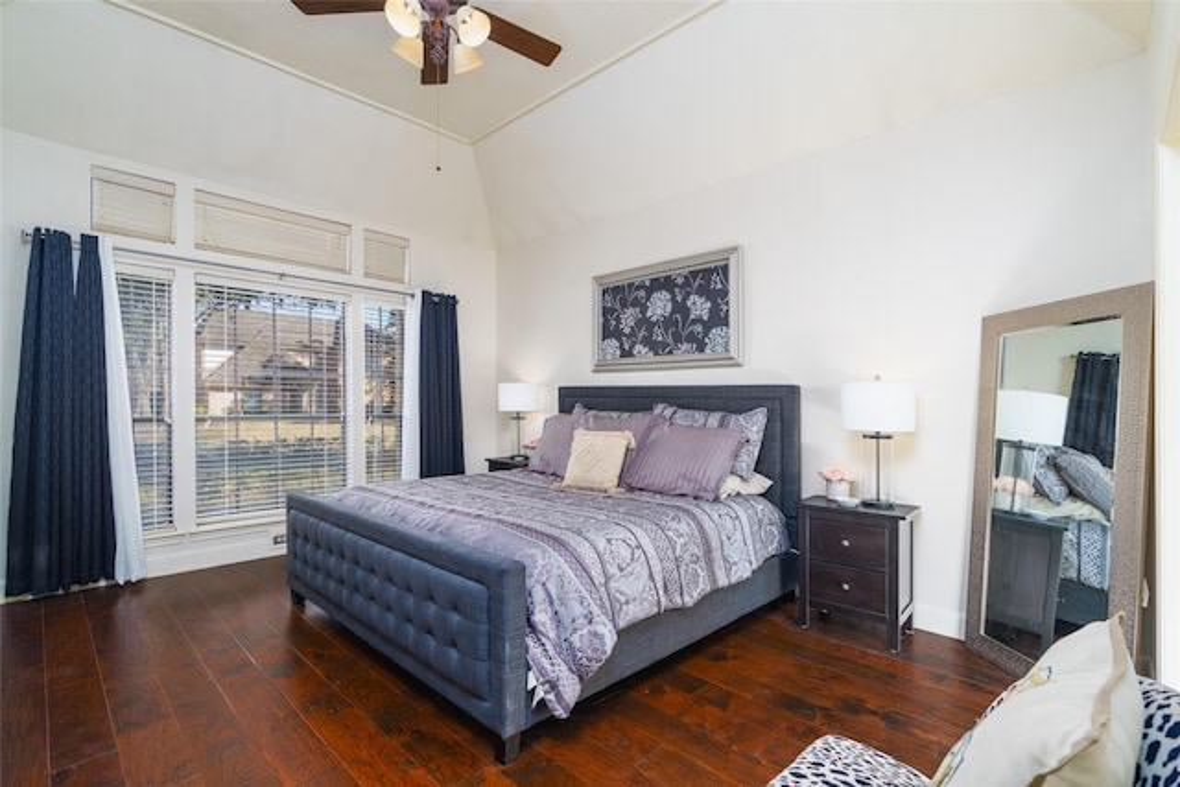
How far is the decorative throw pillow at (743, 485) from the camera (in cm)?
333.2
